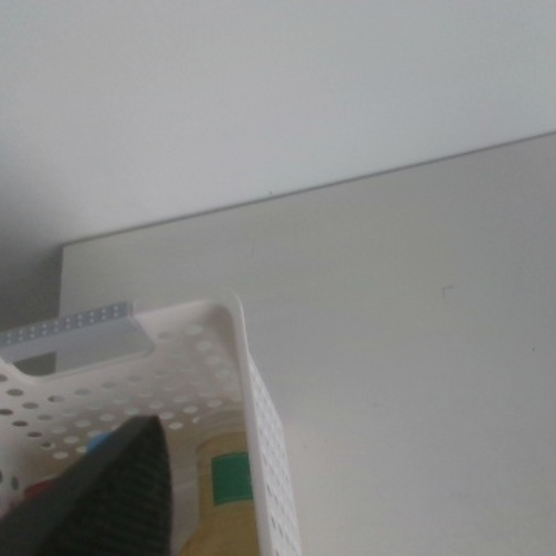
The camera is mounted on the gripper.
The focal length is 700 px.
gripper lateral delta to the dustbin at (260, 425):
5 centimeters left
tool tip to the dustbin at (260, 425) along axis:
18 centimeters
